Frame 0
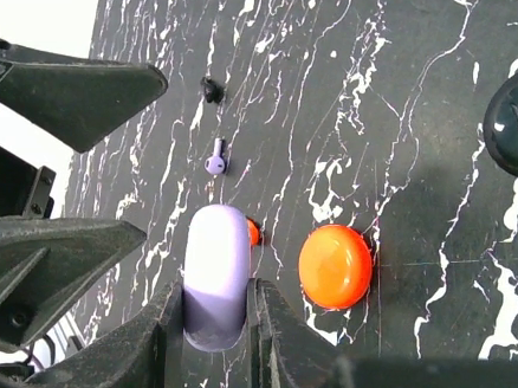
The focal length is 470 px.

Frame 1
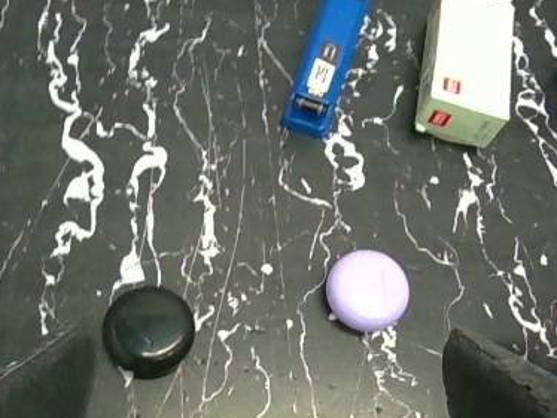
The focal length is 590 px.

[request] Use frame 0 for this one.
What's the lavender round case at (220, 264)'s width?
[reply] Approx. 0.8 in
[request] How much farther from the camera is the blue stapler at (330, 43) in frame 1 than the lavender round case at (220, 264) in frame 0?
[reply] 9.4 in
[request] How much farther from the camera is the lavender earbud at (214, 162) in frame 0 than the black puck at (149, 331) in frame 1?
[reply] 3.1 in
